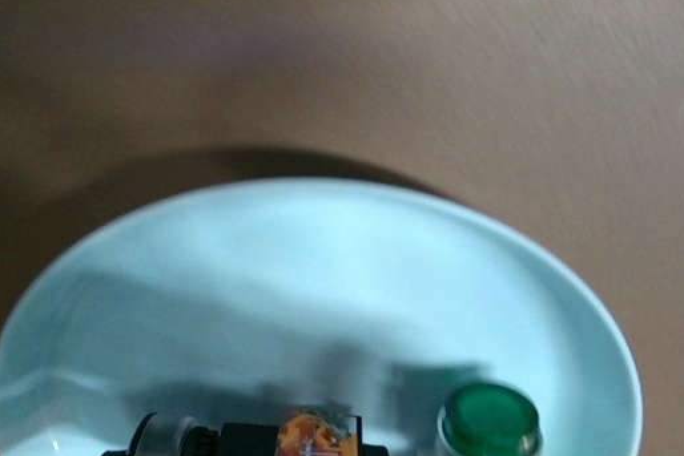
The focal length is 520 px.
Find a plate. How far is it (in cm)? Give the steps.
Location: (245, 301)
Endpoints: (3, 331), (636, 376)
Span in the image = √((636 - 3)² + (376 - 331)²) = 635 px
Real span ≈ 15.9 cm
Depth = focal length × real span / span in the image = 520 × 15.9 / 635 = 13.0 cm
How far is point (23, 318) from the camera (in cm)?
12.9
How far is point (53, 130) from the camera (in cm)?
11.9
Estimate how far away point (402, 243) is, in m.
0.125
